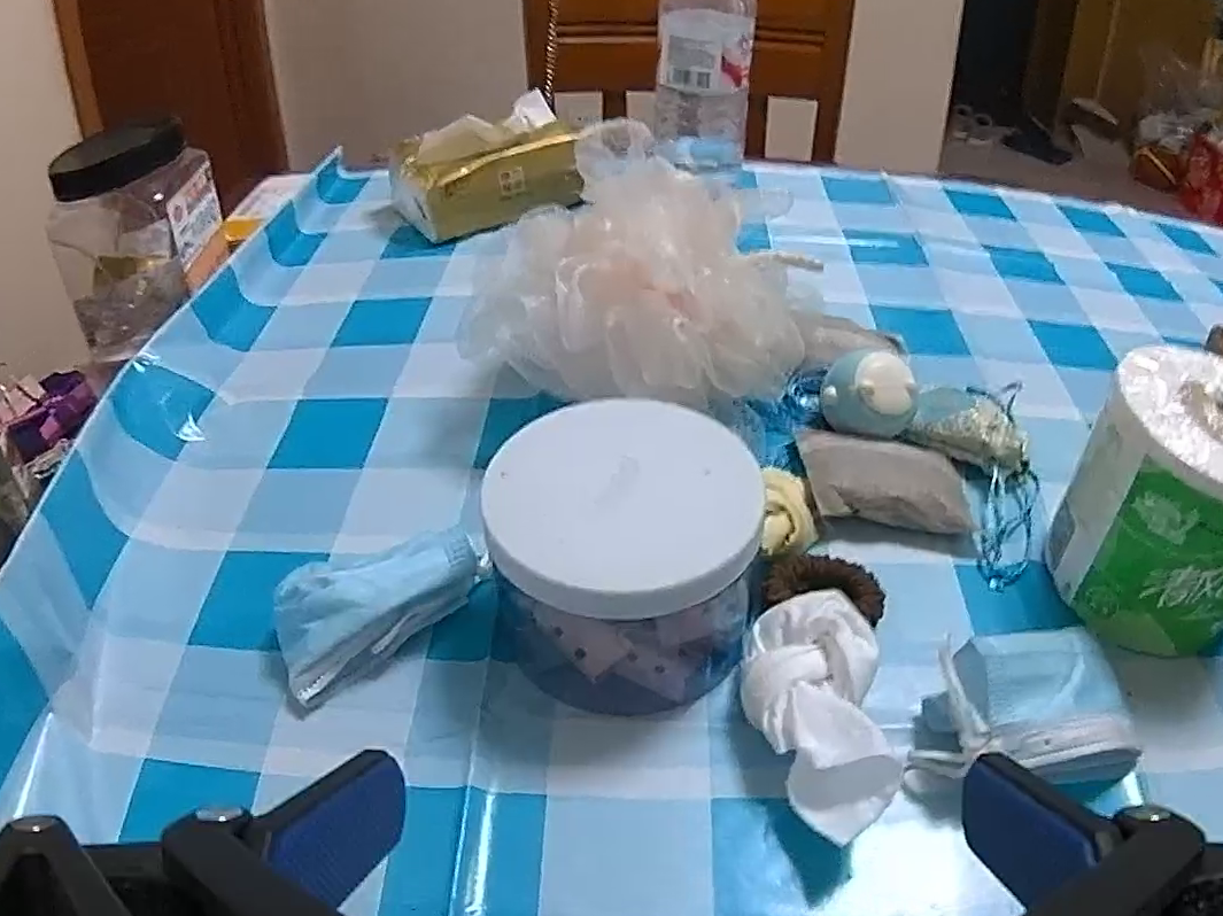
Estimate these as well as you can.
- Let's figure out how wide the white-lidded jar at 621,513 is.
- Around 3.4 inches.
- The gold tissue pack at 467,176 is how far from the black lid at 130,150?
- Around 9.5 inches.
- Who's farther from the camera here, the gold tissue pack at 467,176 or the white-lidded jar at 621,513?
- The gold tissue pack.
